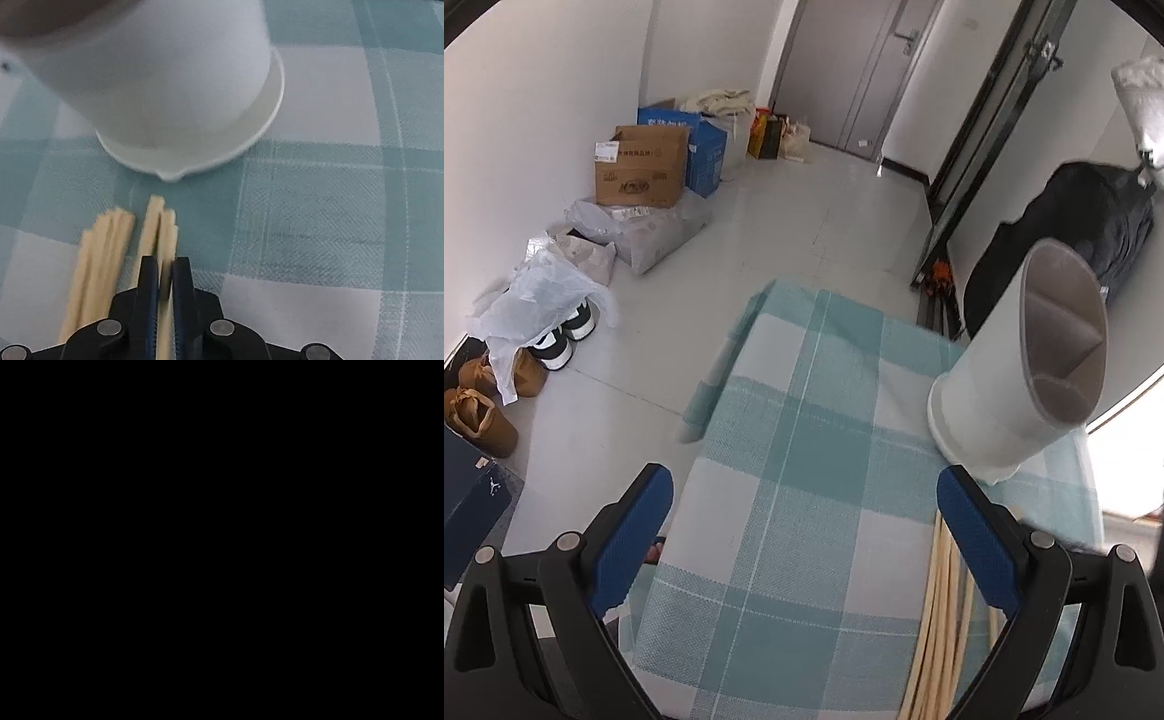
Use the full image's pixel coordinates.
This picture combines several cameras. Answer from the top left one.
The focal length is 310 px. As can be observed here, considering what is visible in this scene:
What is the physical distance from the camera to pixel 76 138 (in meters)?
0.197

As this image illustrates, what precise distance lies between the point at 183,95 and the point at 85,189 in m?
0.104

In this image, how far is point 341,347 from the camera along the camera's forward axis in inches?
4.62

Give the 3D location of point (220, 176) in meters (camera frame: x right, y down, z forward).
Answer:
(-0.001, -0.002, 0.163)

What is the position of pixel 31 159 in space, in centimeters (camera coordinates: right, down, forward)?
(-14.0, -1.6, 19.9)

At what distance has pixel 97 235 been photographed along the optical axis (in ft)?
0.494

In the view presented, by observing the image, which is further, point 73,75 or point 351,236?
point 351,236

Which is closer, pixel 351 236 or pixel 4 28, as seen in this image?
pixel 4 28

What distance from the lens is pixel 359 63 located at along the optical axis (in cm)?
17.4

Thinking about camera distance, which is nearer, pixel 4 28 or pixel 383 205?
pixel 4 28

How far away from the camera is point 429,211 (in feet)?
0.432

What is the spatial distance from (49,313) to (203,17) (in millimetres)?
172

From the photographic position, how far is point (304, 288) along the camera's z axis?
0.434 ft

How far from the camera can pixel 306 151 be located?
0.159m

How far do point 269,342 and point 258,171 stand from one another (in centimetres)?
8.4

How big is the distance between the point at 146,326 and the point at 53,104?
20.6 cm

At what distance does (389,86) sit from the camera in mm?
164
